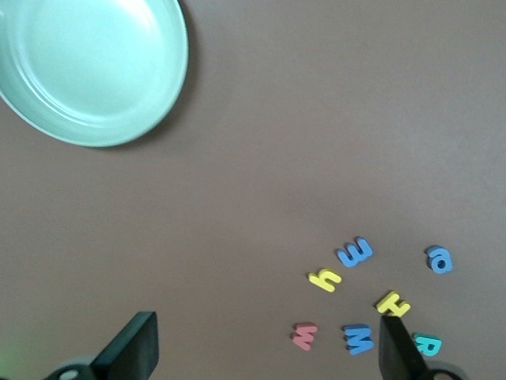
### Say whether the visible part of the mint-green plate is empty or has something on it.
The visible part of the plate is empty.

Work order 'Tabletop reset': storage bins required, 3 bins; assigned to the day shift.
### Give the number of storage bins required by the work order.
3 bins

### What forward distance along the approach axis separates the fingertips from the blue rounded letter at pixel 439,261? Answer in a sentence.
The along-axis distance from the fingertips to the blue rounded letter at pixel 439,261 works out to 288 millimeters.

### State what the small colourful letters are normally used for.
Learning letters and spelling

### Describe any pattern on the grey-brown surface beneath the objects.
The surface is plain, with no obvious pattern.

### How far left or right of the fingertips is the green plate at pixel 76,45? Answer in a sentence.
For the fingers to line up with the green plate at pixel 76,45, the hand should shift 208 millimeters to the left.

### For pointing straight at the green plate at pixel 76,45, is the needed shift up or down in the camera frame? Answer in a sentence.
As shown by the wrist cam, the gripper reaches the green plate at pixel 76,45 in aim by moving up.

